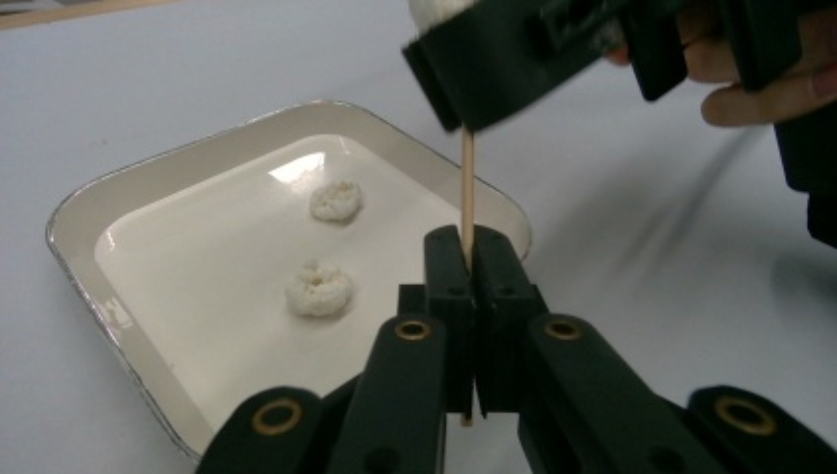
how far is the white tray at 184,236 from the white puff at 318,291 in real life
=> Roughly 7.2 cm
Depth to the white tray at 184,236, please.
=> Roughly 18.2 cm
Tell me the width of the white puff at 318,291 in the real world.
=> Roughly 2.3 cm
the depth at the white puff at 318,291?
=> Roughly 15.5 cm
